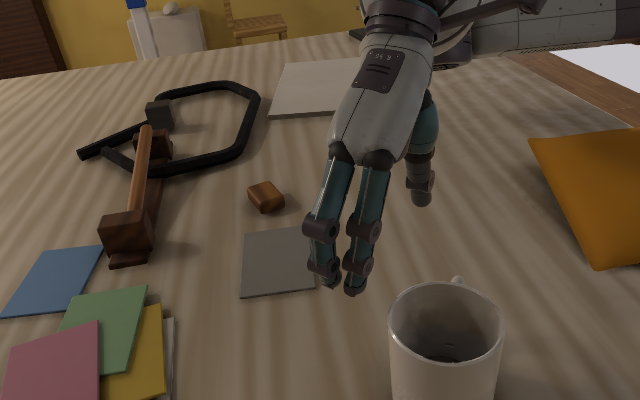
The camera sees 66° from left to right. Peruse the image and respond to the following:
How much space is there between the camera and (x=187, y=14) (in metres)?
4.235

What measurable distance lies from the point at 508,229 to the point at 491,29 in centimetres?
36.1

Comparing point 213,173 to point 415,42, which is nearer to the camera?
point 415,42

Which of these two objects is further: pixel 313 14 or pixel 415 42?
pixel 313 14

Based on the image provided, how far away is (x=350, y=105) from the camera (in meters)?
0.387

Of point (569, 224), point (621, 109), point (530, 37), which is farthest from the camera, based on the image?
point (621, 109)

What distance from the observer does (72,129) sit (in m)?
1.086

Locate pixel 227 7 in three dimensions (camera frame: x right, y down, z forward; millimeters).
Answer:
(-664, -1381, 3522)

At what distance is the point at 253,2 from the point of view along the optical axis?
4532mm

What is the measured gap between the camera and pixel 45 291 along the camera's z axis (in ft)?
2.000

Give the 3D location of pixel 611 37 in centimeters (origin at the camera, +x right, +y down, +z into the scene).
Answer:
(46.1, -25.7, 77.6)

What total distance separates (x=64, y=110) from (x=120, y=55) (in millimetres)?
3770

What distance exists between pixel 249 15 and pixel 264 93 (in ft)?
12.338

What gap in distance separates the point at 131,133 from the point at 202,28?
12.821 feet

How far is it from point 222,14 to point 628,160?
14.573ft

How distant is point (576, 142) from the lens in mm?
688

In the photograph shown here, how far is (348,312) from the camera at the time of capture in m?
0.534

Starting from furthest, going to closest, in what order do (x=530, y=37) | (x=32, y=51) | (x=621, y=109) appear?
(x=32, y=51)
(x=621, y=109)
(x=530, y=37)

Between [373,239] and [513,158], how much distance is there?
1.608ft

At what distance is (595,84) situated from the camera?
340.6 cm

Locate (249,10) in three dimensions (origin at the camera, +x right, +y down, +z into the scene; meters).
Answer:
(-0.655, -1.761, 4.562)

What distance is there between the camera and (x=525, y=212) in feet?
2.159

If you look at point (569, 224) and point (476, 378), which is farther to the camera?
point (569, 224)
